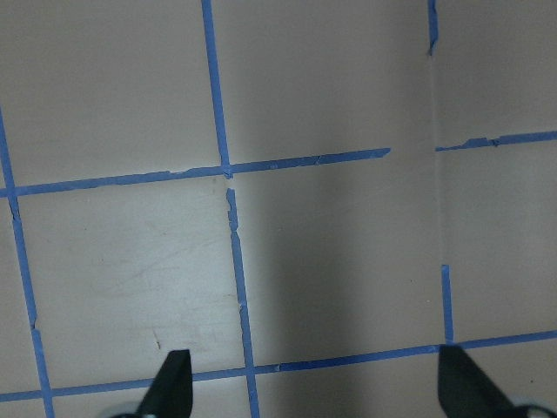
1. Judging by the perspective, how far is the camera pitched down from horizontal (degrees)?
~83°.
